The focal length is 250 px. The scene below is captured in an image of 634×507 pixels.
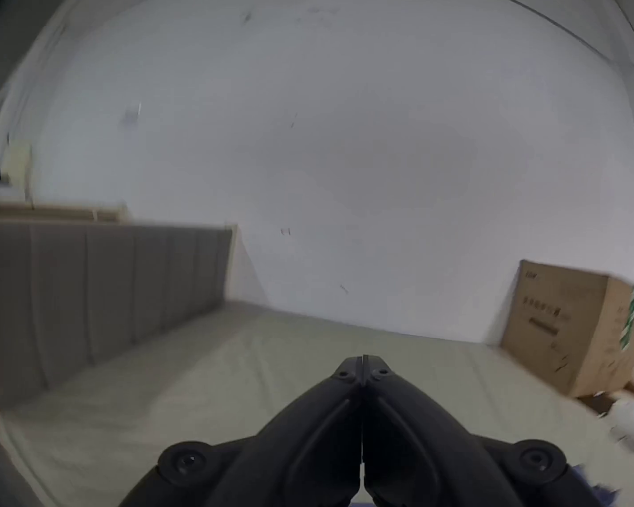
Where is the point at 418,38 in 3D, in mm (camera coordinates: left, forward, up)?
(-549, 1079, 1317)

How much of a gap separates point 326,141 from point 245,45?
94.4cm

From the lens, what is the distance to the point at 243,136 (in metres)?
1.251

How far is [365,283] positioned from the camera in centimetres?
118.7

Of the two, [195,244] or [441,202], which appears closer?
[195,244]

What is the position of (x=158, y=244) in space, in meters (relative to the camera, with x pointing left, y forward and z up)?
(0.493, 0.696, 0.028)

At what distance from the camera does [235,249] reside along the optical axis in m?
1.275

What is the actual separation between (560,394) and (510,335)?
1.678ft

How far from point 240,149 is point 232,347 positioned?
98.4cm

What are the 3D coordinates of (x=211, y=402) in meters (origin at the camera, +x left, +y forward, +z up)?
(0.257, 0.495, -0.339)

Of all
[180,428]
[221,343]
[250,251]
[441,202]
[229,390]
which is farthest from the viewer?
[250,251]

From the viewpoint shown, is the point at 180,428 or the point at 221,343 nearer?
the point at 180,428

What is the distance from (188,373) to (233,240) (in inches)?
31.01

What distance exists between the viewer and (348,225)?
1.188m

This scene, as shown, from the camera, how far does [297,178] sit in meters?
1.215

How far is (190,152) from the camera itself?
130.1 centimetres

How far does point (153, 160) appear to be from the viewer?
134.2 centimetres

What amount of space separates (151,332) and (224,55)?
5.347 feet

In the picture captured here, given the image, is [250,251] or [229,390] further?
[250,251]

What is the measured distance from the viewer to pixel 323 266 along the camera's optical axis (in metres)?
1.213

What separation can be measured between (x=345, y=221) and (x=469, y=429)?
979 mm

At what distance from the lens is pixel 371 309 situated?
118.8cm

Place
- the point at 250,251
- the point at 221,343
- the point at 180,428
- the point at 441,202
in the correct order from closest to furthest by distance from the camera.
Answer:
the point at 180,428
the point at 221,343
the point at 441,202
the point at 250,251
